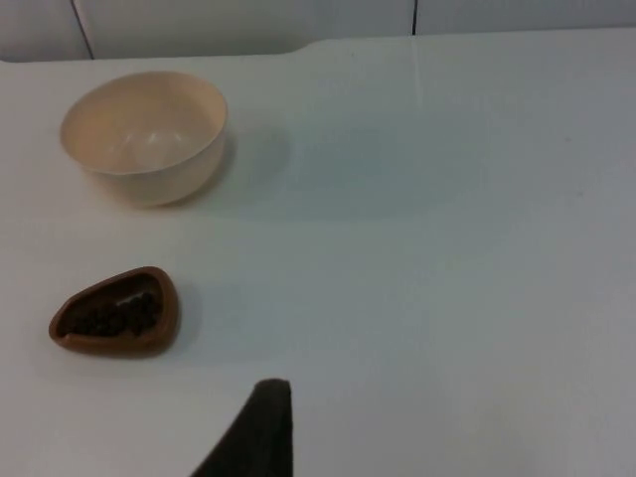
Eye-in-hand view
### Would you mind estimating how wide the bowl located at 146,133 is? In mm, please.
About 141mm.

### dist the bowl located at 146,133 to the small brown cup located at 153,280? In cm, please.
approx 19.1cm

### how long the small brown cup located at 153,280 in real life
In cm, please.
around 9.2cm

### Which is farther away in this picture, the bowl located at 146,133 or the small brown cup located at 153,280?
The bowl, by depth.

